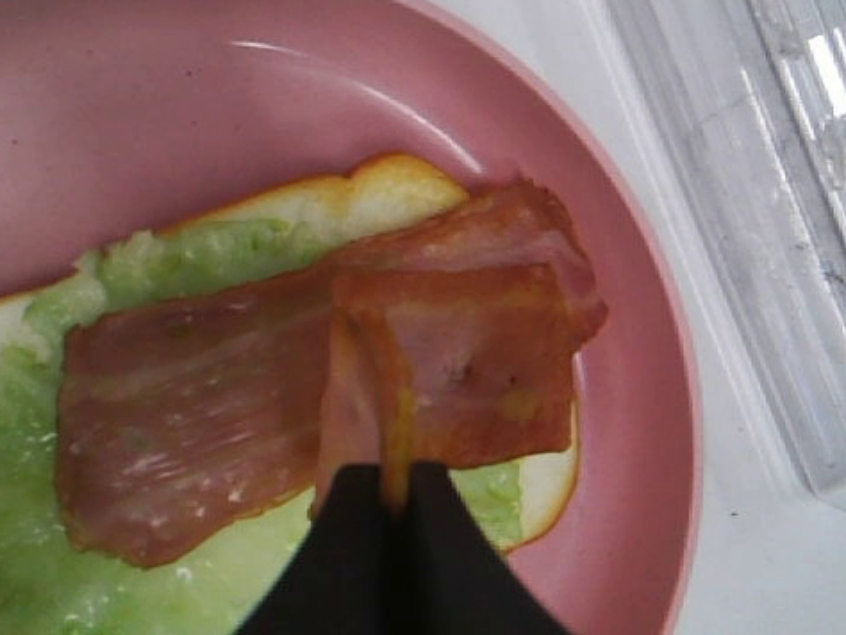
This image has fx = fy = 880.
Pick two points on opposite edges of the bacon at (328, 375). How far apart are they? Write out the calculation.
Real size ≈ 12.8 cm
Edge pixels: (57, 454), (599, 298)
Size in pixels = √((599 - 57)² + (454 - 298)²) = 564 px
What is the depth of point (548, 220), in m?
0.21
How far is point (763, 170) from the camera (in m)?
0.25
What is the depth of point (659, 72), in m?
0.25
